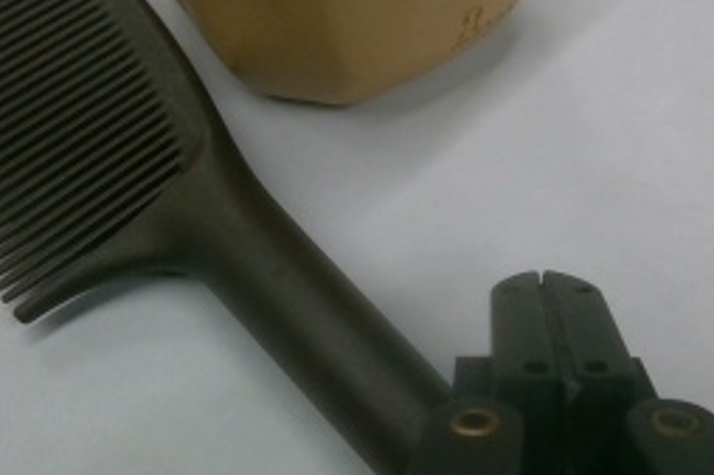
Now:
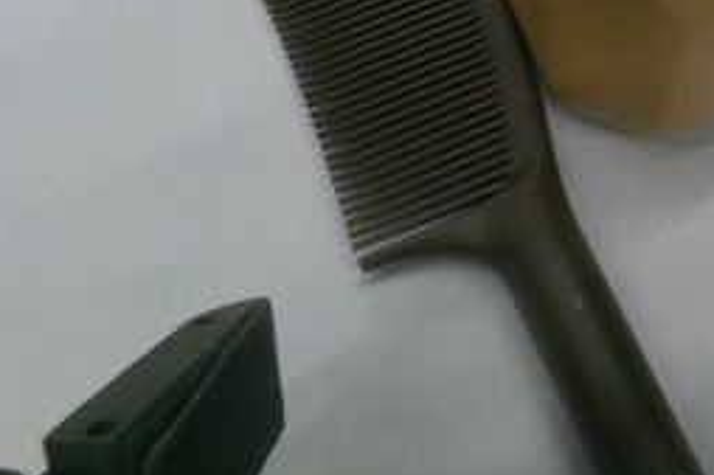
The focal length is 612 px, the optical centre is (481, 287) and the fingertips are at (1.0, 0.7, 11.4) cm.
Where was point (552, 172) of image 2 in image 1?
[229, 150]
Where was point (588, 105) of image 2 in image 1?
[270, 78]
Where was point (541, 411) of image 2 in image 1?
[286, 413]
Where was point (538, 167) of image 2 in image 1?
[209, 145]
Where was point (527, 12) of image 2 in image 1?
out of view
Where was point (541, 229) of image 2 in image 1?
[224, 211]
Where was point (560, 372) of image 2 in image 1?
[288, 355]
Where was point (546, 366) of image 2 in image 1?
[273, 357]
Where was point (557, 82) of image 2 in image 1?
[226, 55]
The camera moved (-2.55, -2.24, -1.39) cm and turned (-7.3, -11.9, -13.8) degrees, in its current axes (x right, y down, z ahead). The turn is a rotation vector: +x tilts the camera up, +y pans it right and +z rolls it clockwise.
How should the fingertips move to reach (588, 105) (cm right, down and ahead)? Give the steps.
Same point in image 1: (270, 78)
Lens distortion: small
Without the rotation = (270, 78) rotated by (7.3, 11.9, 13.8) degrees = (461, -33)
Disparity in y = -33 - 105 = -138 px
Pixels from centre = -33 - 287 = -320 px
Depth = (focal length * move down - pixels from centre * move ahead) / disparity = (612 * (-2.24) - (-320) * (-1.39)) / (-138) = (-1370.88 - 444.8) / (-138) = -1815.68 / (-138) = 13.2 cm
Right of the camera = (x - centre x) * depth / focal length = (588 - 481) * 13.2 / 612 = 2.3 cm
Down from the camera = (y - centre y) * depth / focal length = (105 - 287) * 13.2 / 612 = -3.9 cm
From the fingertips = (right, down, depth) - fingertips = (2.3, -3.9, 13.2) - (1.0, 0.7, 11.4) = (1.3, -4.6, 1.8) cm
If I closed now, would that point be between the fingertips? no
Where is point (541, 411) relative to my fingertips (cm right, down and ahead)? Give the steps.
Same point in image 1: (286, 413)
Lens distortion: small
Without the rotation = (286, 413) rotated by (7.3, 11.9, 13.8) degrees = (406, 298)
Disparity in x = 406 - 541 = -135 px
Pixels from centre = 406 - 481 = -75 px
Depth = (focal length * move right - pixels from centre * move ahead) / disparity = (612 * (-2.55) - (-75) * (-1.39)) / (-135) = (-1560.6 - 104.25) / (-135) = -1664.85 / (-135) = 12.3 cm
Right of the camera = (x - centre x) * depth / focal length = (541 - 481) * 12.3 / 612 = 1.2 cm
Down from the camera = (y - centre y) * depth / focal length = (411 - 287) * 12.3 / 612 = 2.5 cm
From the fingertips = (right, down, depth) - fingertips = (1.2, 2.5, 12.3) - (1.0, 0.7, 11.4) = (0.2, 1.8, 0.9) cm
If I closed now, would that point be between the fingertips? no
